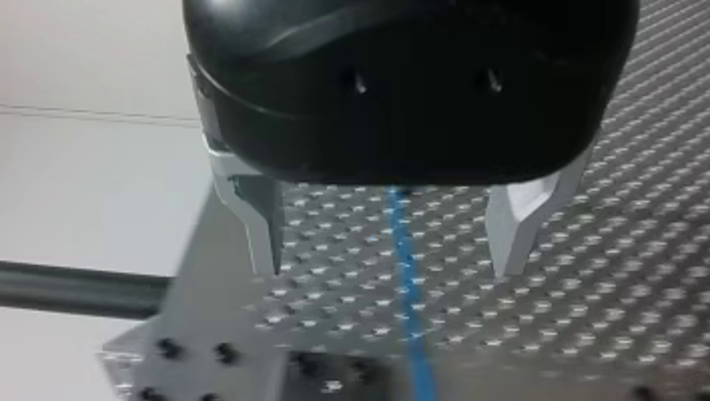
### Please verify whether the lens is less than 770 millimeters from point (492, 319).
Yes

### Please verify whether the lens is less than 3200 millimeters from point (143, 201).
Yes

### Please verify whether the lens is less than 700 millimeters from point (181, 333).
Yes

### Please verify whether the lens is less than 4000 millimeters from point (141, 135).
Yes

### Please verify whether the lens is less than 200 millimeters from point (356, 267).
No

